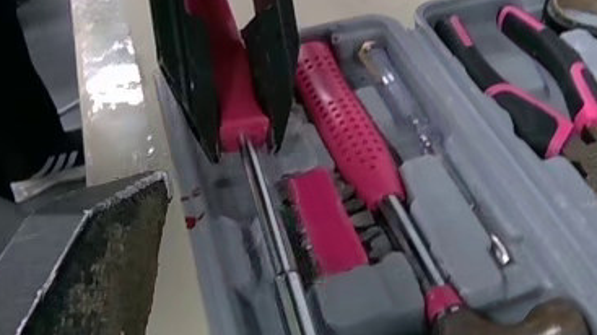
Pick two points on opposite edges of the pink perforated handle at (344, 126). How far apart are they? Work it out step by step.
Physical size ≈ 2.0 cm
Edge pixels: (324, 139), (366, 114)
Size in pixels = √((366 − 324)² + (139 − 114)²) = 49 px
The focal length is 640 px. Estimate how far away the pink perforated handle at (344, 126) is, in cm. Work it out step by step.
Depth = focal length × physical size ÷ size in pixels = 640 × 2.0 ÷ 49 = 26.1 cm
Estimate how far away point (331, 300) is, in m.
0.203
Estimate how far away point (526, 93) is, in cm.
27.2
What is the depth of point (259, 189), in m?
0.228
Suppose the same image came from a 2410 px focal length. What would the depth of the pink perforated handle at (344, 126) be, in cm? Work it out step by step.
Depth = focal length × physical size ÷ size in pixels = 2410 × 2.0 ÷ 49 = 98.4 cm
